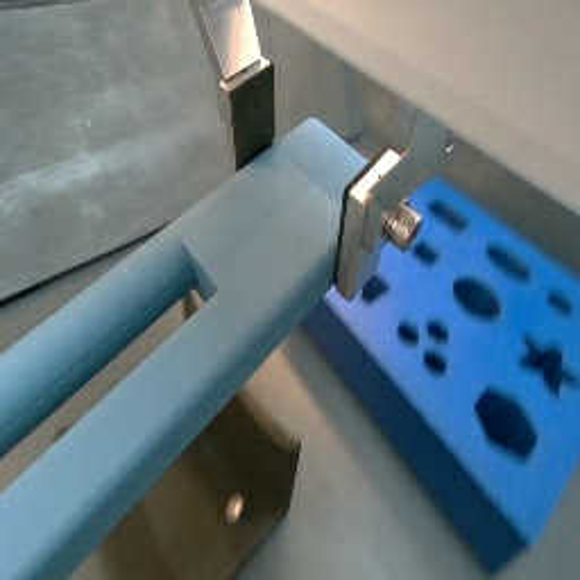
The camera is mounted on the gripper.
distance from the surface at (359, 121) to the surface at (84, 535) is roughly 58.9 centimetres
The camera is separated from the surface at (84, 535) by 9.0 centimetres.
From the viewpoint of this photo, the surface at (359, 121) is 58.8 centimetres away.
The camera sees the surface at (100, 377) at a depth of 29.7 centimetres.
